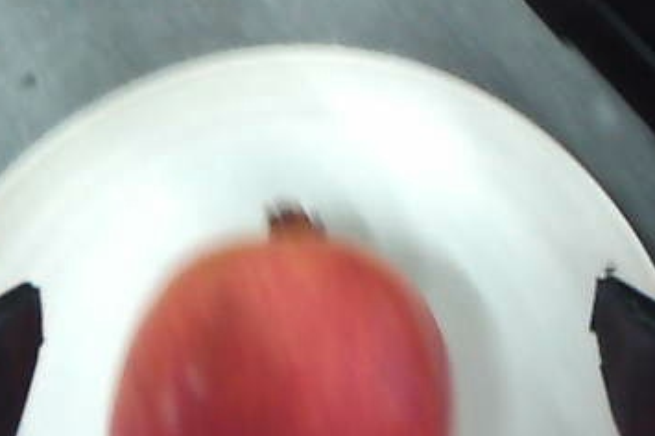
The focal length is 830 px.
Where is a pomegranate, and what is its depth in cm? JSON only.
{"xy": [283, 407], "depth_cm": 15.5}
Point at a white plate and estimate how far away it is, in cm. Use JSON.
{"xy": [414, 165], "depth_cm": 25.0}
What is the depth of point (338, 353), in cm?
16.2
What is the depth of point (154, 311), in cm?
17.8
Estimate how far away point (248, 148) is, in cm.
26.0
